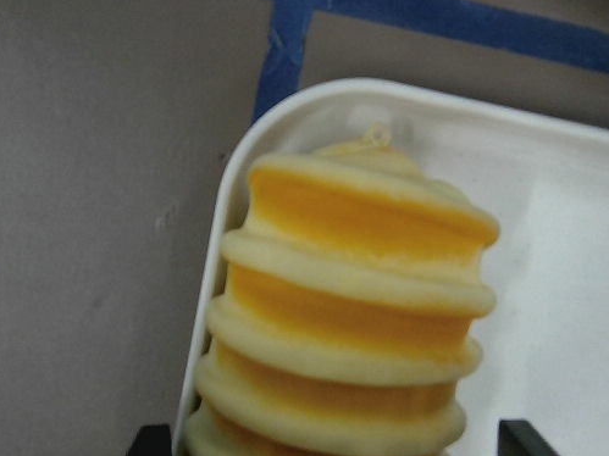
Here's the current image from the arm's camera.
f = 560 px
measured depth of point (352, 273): 114 millimetres
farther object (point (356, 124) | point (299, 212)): Point (356, 124)
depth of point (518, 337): 159 millimetres
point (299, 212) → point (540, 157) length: 71 millimetres
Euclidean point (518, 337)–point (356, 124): 75 millimetres
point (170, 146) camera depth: 147 millimetres
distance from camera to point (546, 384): 162 millimetres
